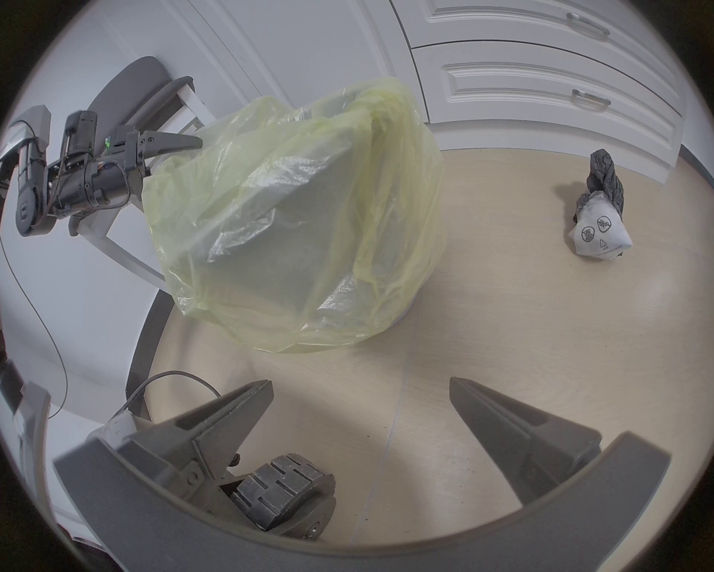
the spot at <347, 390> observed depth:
0.25 meters
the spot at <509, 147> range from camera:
0.34 meters
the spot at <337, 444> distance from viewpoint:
0.21 meters
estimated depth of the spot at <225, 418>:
0.05 meters
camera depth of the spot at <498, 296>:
0.23 meters
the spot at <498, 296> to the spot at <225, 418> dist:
0.30 meters
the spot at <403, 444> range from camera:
0.19 meters
